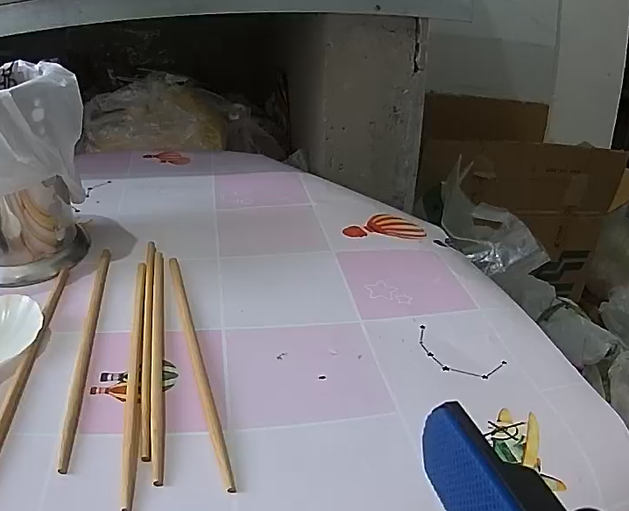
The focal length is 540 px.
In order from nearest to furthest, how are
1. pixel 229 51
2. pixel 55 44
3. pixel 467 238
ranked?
pixel 467 238
pixel 55 44
pixel 229 51

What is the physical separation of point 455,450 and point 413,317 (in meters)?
0.29

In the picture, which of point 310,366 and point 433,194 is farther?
point 433,194

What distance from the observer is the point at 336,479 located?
0.853 ft

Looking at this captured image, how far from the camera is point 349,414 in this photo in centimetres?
30.4

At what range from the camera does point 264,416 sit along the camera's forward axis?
0.30 metres

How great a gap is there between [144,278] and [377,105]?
37.4 centimetres

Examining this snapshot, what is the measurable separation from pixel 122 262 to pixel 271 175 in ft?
0.77

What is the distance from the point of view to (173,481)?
0.822ft

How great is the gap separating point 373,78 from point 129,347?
44.4 centimetres

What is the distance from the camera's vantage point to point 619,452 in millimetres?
272

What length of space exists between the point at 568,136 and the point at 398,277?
3.773ft

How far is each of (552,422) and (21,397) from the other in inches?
12.85

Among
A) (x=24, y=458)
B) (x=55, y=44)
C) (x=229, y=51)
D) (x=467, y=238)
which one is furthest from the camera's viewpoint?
(x=229, y=51)

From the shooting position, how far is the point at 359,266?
45.3 centimetres

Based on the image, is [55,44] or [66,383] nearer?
[66,383]

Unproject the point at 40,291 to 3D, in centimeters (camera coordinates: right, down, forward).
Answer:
(-21.7, 2.9, 39.0)

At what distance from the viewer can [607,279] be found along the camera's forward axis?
4.012ft

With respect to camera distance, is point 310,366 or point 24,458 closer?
point 24,458

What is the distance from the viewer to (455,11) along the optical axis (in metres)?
0.60

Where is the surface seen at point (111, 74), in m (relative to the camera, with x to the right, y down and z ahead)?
(-0.372, -0.346, 0.926)

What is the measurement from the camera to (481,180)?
915 millimetres

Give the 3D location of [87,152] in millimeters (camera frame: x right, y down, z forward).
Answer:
(-303, -143, 673)
